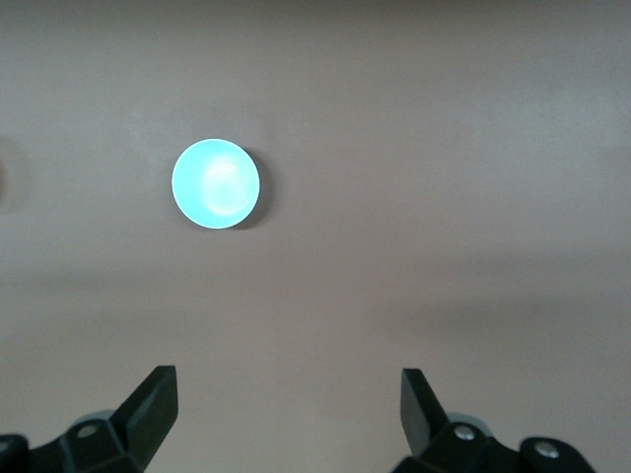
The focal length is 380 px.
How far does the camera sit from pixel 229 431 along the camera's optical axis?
0.604 metres

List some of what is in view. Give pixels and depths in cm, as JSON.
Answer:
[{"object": "blue bowl", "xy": [215, 185], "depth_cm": 54.8}]

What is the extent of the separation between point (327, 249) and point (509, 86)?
33.9 cm

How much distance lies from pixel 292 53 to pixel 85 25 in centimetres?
29.6

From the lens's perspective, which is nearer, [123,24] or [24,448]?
[24,448]

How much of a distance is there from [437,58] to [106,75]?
46.6 cm

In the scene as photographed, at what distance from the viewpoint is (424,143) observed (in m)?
0.535

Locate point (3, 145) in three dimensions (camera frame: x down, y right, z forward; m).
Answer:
(-0.137, -0.465, 0.559)

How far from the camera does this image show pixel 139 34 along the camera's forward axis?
1.744 feet

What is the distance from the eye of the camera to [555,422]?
0.579 metres

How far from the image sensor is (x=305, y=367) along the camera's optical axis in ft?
1.918

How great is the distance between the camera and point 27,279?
1.920 feet

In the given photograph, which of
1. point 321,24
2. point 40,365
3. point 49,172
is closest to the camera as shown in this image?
point 321,24

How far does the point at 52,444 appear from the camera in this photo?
104 millimetres

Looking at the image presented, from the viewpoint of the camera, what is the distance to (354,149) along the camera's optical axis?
0.540 metres

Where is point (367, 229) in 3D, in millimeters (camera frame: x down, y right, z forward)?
(-13, 71, 554)

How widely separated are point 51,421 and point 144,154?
18.20 inches

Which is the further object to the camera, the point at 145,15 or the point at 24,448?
the point at 145,15
